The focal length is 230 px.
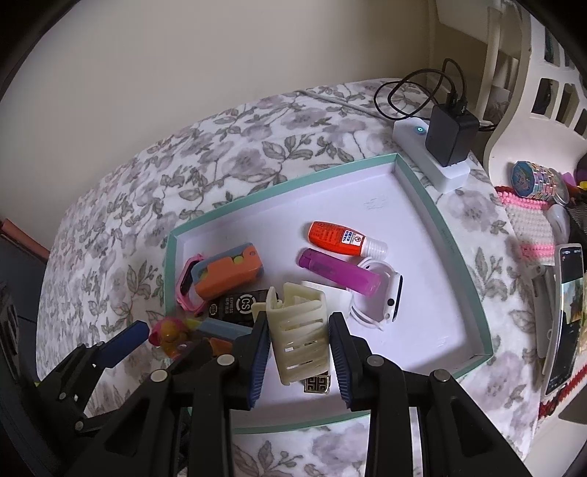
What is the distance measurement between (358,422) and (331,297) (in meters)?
0.122

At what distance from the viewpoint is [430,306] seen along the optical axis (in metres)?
0.180

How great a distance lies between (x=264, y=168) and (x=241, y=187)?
0.132 ft

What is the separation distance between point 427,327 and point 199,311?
0.738 ft

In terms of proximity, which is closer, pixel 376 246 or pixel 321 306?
pixel 321 306

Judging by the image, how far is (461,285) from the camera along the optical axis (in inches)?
6.59

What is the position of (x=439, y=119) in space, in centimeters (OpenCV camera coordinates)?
(14.4, -14.3, 16.4)

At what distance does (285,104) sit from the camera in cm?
35.4

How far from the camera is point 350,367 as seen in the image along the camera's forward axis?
0.074 metres

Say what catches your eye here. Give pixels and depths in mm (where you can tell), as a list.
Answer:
- purple lighter [338,272]: 187 mm
- teal-rimmed white tray [279,187]: 239 mm
- puppy toy [167,330]: 169 mm
- phone [565,312]
- white watch [389,302]: 160 mm
- orange glue bottle [339,239]: 204 mm

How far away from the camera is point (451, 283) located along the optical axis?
0.182 m

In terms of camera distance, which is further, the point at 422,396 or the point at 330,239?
the point at 330,239

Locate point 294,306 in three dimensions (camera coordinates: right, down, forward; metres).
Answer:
(-0.001, 0.024, 0.109)

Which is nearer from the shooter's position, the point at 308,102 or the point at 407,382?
the point at 407,382

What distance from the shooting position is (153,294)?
0.260 meters

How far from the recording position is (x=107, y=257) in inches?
12.67

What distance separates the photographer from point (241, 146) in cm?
32.7

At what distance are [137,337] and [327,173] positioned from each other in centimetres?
24.5
